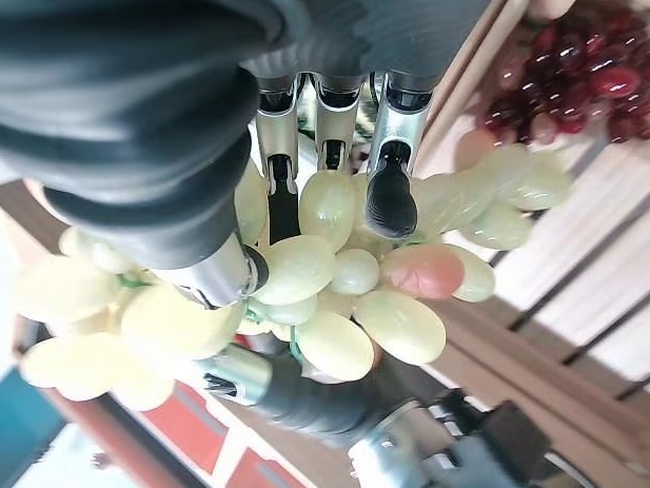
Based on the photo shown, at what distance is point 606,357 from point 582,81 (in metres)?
0.334

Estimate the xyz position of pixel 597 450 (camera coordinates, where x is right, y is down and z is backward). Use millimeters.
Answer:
(304, 231, -379)

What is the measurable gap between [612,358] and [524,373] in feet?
0.340

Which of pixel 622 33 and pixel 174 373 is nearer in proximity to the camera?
pixel 174 373

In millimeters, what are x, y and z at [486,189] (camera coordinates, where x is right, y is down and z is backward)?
(64, -22, -139)

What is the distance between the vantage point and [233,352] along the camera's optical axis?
0.126 meters

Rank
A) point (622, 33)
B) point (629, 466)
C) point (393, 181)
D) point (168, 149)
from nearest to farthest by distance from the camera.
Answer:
point (168, 149), point (393, 181), point (622, 33), point (629, 466)

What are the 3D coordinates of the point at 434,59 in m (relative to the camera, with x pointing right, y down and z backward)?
(0.027, -0.045, -0.087)

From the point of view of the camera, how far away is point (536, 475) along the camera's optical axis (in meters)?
0.122

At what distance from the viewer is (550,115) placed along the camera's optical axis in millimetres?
324

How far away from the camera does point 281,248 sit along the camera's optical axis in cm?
11.0

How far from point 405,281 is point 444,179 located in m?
0.046

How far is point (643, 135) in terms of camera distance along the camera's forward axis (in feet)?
1.060

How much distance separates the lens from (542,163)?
145 millimetres

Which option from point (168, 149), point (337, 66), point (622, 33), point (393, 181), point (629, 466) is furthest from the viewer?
point (629, 466)

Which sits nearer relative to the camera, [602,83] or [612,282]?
[602,83]

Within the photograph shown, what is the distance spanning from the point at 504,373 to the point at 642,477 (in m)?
0.167

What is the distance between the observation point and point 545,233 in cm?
40.4

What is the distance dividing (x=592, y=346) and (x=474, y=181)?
1.396 ft

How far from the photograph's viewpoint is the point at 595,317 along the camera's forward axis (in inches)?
16.43

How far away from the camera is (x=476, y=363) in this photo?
1.346ft

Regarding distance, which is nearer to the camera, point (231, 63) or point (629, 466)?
point (231, 63)

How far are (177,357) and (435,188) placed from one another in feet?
0.376
